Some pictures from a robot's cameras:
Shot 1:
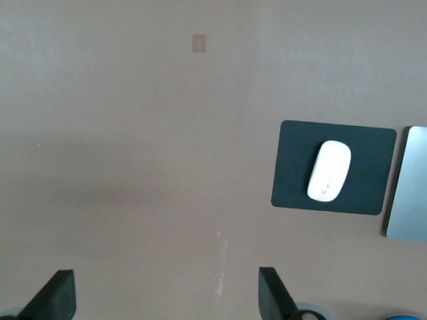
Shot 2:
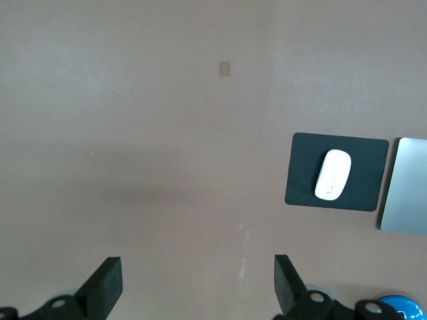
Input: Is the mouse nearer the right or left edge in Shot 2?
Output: Right
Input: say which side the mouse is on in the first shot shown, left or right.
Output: Right
